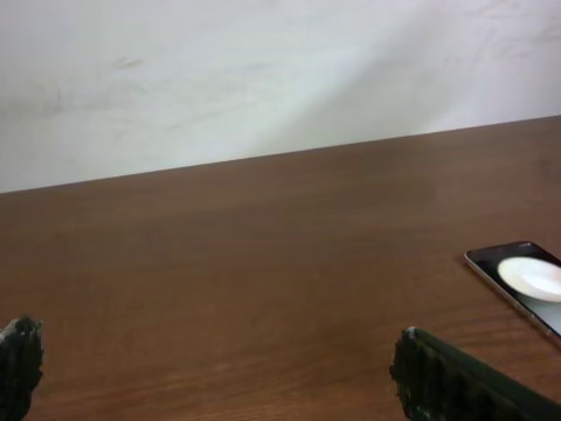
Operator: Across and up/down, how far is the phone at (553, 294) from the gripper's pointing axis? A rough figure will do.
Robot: right by 28 cm, down by 13 cm
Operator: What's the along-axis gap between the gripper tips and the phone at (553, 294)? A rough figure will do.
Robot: approx. 18 cm
